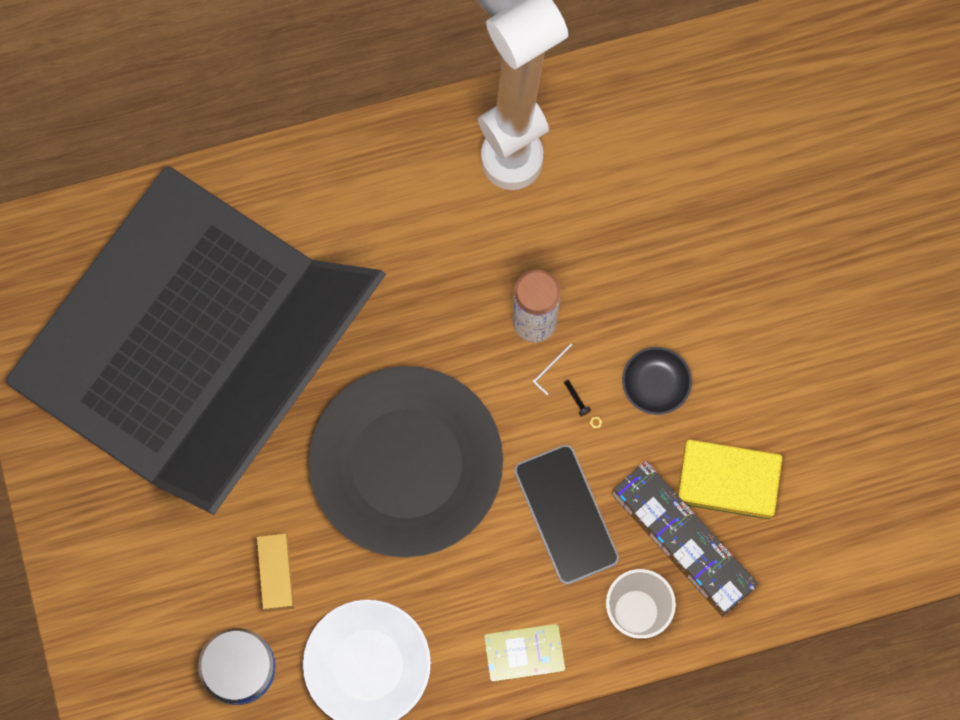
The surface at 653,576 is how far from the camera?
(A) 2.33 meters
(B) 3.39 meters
(A) 2.33 meters
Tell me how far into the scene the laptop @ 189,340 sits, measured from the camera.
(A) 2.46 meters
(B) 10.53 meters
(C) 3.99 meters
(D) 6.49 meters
(A) 2.46 meters
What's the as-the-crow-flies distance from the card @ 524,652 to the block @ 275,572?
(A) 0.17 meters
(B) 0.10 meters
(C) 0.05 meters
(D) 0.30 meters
(D) 0.30 meters
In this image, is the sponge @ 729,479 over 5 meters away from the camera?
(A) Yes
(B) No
(B) No
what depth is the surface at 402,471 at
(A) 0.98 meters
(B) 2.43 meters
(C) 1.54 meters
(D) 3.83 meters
(B) 2.43 meters
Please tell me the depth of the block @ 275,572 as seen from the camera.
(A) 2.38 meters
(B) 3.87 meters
(A) 2.38 meters
